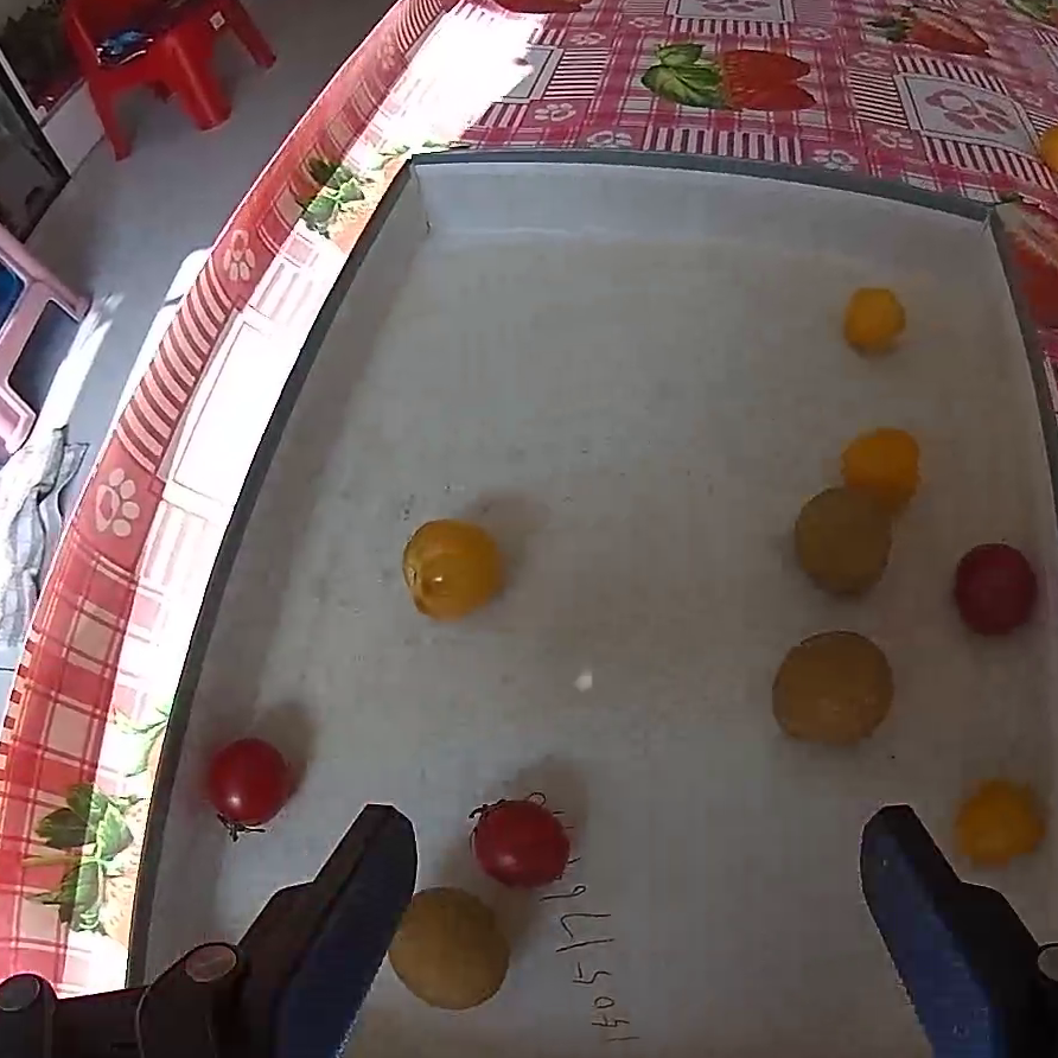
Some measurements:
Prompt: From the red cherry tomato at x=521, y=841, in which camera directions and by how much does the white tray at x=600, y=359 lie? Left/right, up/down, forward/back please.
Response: 1.3 cm right, then 12.7 cm up, then 6.5 cm forward

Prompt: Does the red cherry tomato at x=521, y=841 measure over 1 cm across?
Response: yes

